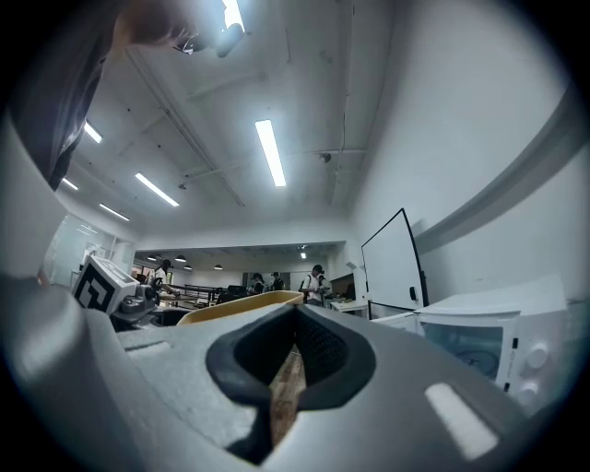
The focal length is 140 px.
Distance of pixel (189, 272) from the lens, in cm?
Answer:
approximately 565.7 cm
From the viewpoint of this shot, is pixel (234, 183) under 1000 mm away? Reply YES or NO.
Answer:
NO
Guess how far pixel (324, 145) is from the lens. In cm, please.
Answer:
approximately 211.0 cm
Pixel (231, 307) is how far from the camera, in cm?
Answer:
approximately 22.0 cm
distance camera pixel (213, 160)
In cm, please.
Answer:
approximately 231.8 cm
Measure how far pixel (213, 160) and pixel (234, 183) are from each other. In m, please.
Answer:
approximately 0.762 m
